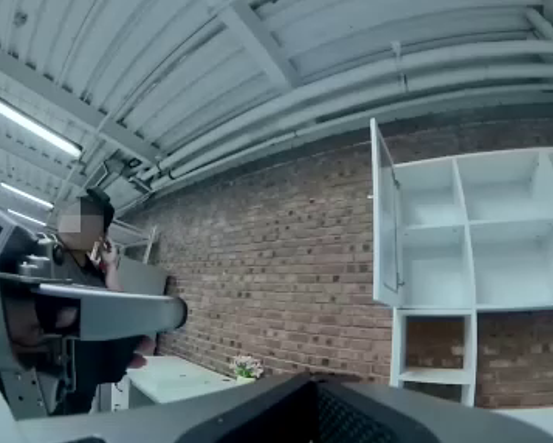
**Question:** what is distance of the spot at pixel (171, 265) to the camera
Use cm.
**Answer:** 231.8 cm

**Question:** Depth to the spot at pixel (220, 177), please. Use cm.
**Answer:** 239.8 cm

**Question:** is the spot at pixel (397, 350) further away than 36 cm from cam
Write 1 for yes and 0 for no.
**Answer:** 1

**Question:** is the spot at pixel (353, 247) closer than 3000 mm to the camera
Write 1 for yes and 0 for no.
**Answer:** 1

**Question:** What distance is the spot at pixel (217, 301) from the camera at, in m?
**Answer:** 1.737 m

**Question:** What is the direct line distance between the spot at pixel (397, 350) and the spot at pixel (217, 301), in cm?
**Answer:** 139.0 cm

